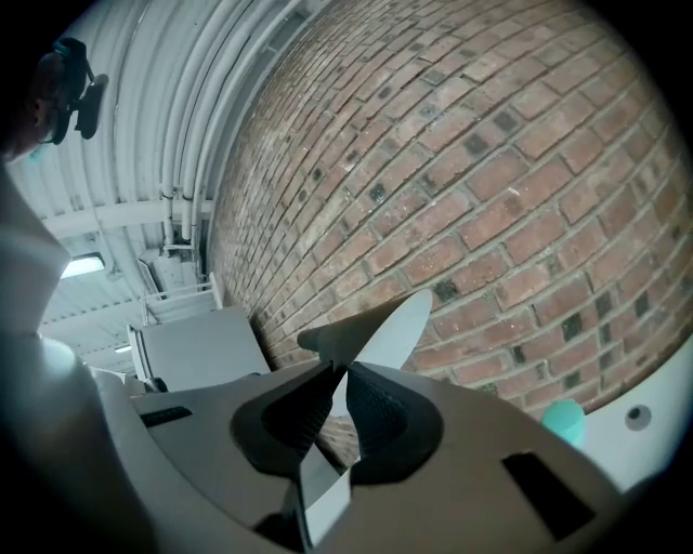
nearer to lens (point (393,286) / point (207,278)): point (393,286)
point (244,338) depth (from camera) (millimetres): 659
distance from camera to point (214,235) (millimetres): 1196
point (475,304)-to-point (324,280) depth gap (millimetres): 210
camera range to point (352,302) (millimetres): 400
